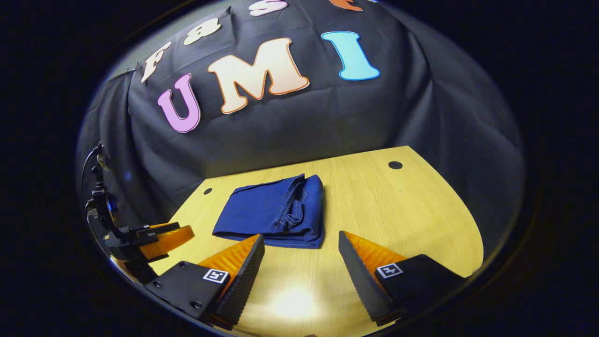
A straight line from the table located at (398,210) to the jeans located at (275,213) would be 33 centimetres long.
Between pixel (373,86) and the jeans located at (275,213), the nearer to the camera turns out to be the jeans located at (275,213).
The depth at pixel (218,154) is 62 centimetres.
Measured from the camera, the table located at (398,210) is 32 centimetres away.
In camera coordinates, pixel (214,174) has a depth of 69 centimetres.
Pixel (279,84) is at a depth of 45 centimetres.
